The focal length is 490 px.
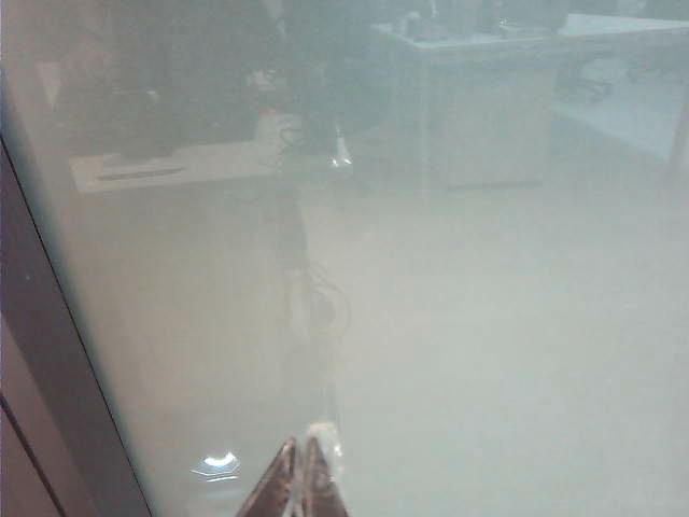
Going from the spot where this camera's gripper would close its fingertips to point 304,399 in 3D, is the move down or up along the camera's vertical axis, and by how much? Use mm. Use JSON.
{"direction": "down", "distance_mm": 78}

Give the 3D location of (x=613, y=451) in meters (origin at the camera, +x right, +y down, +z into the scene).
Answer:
(0.234, 0.174, 0.439)

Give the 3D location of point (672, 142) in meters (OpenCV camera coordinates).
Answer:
(0.206, -0.073, 0.315)

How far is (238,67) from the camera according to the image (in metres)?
0.28

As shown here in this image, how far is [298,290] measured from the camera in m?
0.35

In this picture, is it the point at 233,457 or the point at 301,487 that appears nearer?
the point at 301,487

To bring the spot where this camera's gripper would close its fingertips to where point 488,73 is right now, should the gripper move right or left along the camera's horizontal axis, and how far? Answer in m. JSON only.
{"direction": "right", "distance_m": 0.090}

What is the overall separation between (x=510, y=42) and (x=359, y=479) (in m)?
0.37

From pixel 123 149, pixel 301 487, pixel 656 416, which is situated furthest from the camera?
pixel 656 416

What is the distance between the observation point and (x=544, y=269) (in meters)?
0.35

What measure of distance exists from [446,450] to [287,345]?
0.18 m

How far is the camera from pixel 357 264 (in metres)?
0.34

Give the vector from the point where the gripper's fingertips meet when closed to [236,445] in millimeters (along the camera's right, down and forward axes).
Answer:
(-88, 123, 323)

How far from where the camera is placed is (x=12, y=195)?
1.007 feet

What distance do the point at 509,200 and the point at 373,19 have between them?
5.66 inches

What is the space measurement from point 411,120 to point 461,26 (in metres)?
0.06

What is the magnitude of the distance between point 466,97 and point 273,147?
0.397ft

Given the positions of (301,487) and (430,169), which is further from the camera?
(430,169)

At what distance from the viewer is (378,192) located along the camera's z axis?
0.32 metres

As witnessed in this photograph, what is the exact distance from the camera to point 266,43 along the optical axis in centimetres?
27.7

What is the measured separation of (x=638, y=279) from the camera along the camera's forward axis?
0.36 meters

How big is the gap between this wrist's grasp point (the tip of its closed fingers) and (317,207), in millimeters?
239

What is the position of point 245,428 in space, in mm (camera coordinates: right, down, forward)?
(-87, 143, 410)

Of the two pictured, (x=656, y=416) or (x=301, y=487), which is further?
(x=656, y=416)

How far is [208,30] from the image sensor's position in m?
0.27

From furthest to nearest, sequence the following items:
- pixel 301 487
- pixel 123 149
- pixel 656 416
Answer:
1. pixel 656 416
2. pixel 123 149
3. pixel 301 487

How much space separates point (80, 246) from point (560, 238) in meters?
0.33
